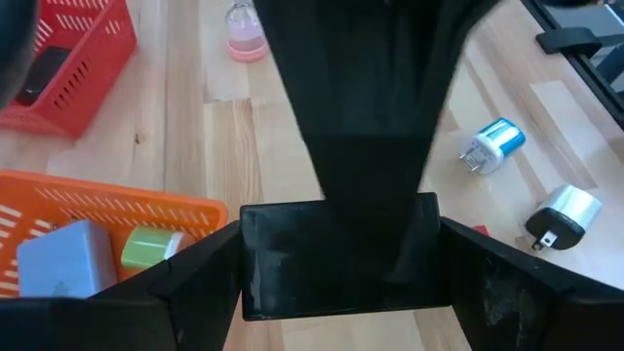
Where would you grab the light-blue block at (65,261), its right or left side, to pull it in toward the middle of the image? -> right
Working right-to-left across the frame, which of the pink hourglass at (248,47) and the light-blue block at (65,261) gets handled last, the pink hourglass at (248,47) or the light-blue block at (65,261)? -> the light-blue block
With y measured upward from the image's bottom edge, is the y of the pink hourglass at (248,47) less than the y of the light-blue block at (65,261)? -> no
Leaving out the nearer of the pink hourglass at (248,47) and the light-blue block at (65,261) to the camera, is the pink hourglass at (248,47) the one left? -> yes
